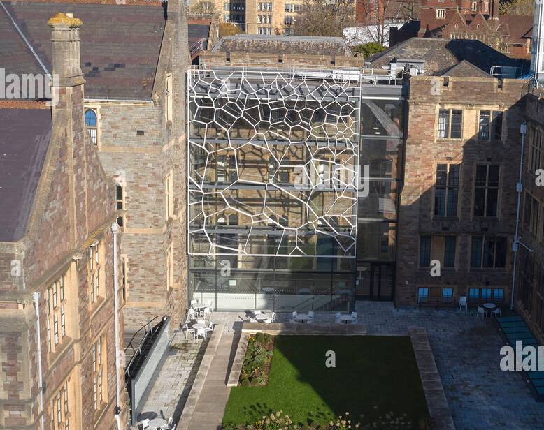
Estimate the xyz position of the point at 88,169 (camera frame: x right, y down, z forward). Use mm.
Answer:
(-4509, -1131, 20166)

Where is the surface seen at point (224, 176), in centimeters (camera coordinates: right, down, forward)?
(-202, -164, 3474)

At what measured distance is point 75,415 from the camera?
1953 centimetres

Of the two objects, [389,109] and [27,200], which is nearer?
[27,200]

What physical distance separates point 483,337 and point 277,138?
468 inches

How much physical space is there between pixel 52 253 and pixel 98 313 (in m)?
3.90

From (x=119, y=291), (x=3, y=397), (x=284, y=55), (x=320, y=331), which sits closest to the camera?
(x=3, y=397)

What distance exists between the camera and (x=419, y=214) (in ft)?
112

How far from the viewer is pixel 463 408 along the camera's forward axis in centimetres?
2597

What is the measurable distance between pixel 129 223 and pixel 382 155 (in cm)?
1116

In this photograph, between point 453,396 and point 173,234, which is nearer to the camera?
point 453,396

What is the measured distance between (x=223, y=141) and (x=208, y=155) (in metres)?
0.87

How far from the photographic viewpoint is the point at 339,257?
34.3m

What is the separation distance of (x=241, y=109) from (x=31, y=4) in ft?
31.1

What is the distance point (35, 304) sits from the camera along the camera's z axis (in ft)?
54.0

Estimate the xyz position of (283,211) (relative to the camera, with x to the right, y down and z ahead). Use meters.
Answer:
(0.51, -0.17, 34.78)

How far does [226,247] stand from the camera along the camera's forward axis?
34.2 m

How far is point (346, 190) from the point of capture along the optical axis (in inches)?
1352

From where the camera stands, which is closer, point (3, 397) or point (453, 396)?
point (3, 397)

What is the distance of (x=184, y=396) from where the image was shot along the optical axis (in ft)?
90.3

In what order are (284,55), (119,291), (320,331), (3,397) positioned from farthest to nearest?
1. (284,55)
2. (320,331)
3. (119,291)
4. (3,397)

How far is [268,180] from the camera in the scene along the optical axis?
3473cm

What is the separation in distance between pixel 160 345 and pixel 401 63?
80.5ft
